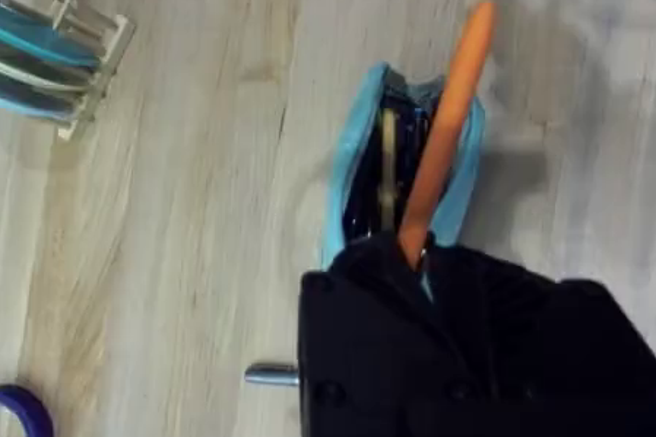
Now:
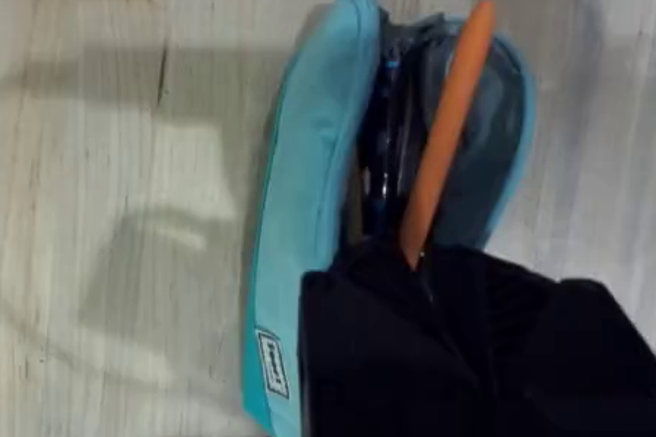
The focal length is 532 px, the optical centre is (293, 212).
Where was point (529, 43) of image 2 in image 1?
[541, 93]
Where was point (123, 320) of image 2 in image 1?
[249, 274]
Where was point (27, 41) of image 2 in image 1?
[211, 107]
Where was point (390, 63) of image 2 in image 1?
[416, 109]
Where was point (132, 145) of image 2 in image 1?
[262, 166]
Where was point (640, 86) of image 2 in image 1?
[647, 122]
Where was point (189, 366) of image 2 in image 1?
[286, 309]
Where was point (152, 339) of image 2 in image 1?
[265, 289]
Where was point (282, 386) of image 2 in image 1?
hidden
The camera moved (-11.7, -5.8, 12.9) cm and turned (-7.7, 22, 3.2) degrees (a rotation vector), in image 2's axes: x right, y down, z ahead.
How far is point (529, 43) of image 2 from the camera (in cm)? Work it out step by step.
In image 1: (541, 93)
Lens distortion: small
With the camera's turn undone = (541, 93) rotated by (7.7, -22, -3.2) degrees = (317, 22)
Disparity in x = 317 - 529 = -212 px
Pixels from centre = 317 - 293 = 24 px
Depth = (focal length * move right - pixels from centre * move ahead) / disparity = (532 * (-11.7) - 24 * 12.9) / (-212) = (-6224.4 - 309.6) / (-212) = -6534 / (-212) = 30.8 cm
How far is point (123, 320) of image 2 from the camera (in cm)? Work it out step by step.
In image 1: (249, 274)
Lens distortion: small
With the camera's turn undone = (249, 274) rotated by (7.7, -22, -3.2) degrees = (28, 213)
Disparity in y = 213 - 320 = -107 px
Pixels from centre = 213 - 212 = 1 px
Depth = (focal length * move down - pixels from centre * move ahead) / disparity = (532 * (-5.8) - 1 * 12.9) / (-107) = (-3085.6 - 12.9) / (-107) = -3098.5 / (-107) = 29.0 cm
